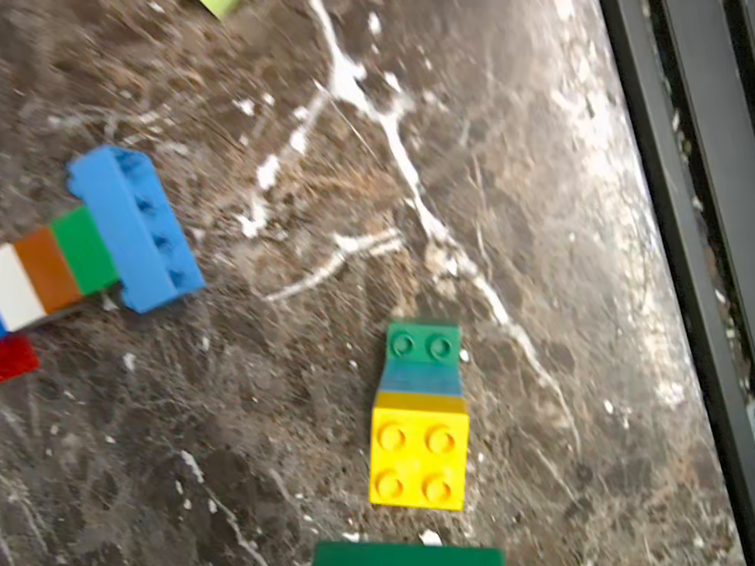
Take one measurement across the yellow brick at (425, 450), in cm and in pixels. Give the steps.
Physical size ~ 3.2 cm
Endpoints: (372, 447), (466, 454)
Apparent size = sqrt((466 - 372)**2 + (454 - 447)**2) = 94 px
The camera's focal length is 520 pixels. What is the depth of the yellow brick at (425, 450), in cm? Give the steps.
Distance = focal length * physical size / apparent size = 520 * 3.2 / 94 = 17.7 cm
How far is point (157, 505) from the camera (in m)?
0.270
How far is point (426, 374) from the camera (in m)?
0.208
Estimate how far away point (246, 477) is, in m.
0.264
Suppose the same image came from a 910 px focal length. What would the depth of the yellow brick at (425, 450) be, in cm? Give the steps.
Distance = focal length * physical size / apparent size = 910 * 3.2 / 94 = 31.0 cm
